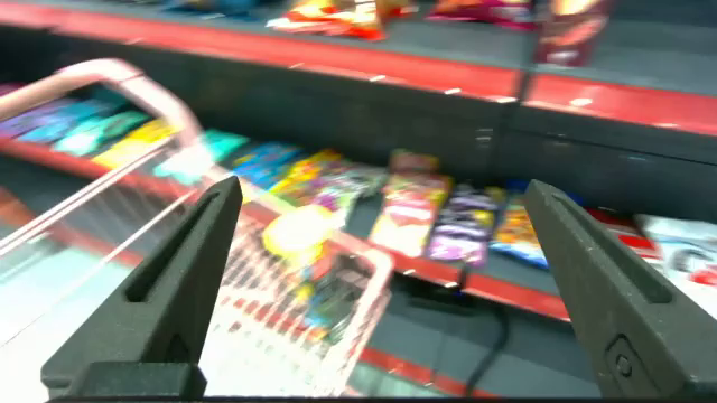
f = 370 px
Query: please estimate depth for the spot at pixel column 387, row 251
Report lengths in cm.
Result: 76.3 cm or so.
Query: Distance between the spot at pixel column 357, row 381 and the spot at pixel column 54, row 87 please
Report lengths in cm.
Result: 96.2 cm
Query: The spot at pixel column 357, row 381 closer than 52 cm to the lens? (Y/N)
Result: N
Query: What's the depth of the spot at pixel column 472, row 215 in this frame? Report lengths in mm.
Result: Looks like 813 mm.
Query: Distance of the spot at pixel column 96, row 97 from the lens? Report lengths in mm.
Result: 1178 mm or so.
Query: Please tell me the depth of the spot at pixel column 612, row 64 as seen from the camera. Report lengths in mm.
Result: That's 469 mm.
